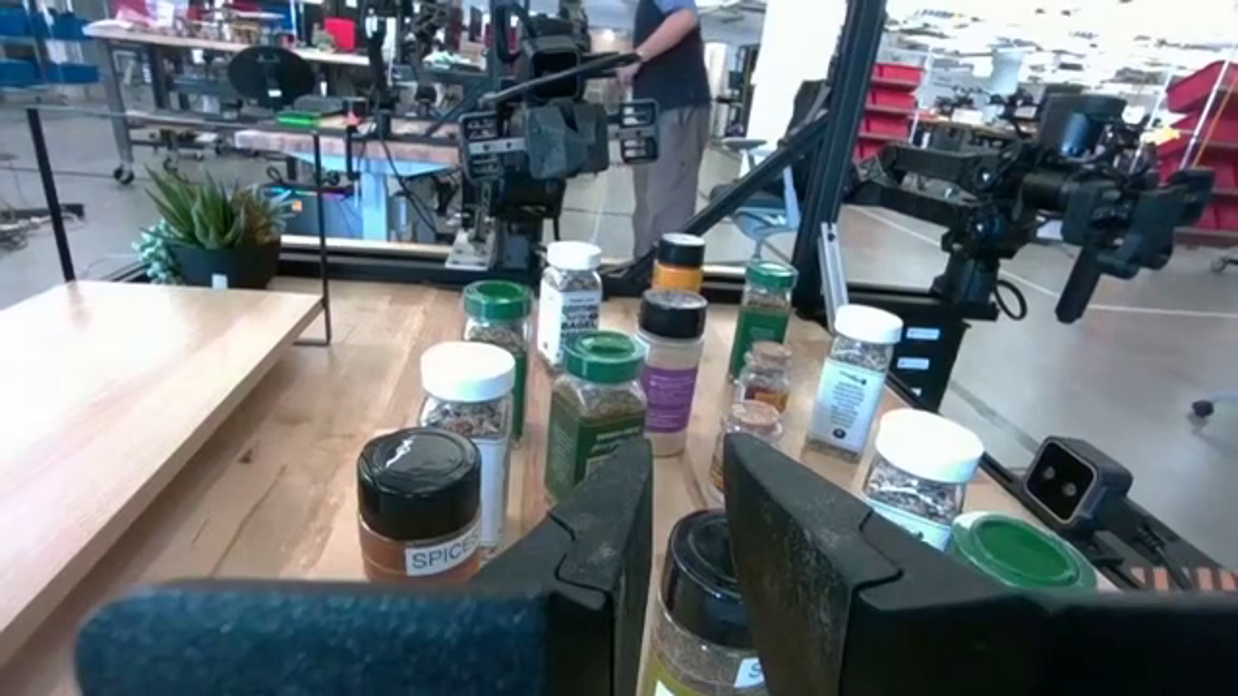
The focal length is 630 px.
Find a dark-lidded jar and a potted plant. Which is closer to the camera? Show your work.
Dark-lidded jar: at (418, 464), depth ≈ 23.0 cm
Potted plant: at (207, 248), depth ≈ 58.8 cm
Depths: 23.0 < 58.8
Closer to the camera: dark-lidded jar
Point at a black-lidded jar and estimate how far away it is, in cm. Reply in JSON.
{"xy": [703, 656], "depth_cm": 19.4}
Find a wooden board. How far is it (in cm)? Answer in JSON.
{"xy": [136, 360], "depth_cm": 39.6}
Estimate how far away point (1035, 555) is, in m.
0.21
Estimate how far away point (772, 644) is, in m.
0.08
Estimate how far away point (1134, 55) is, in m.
3.25
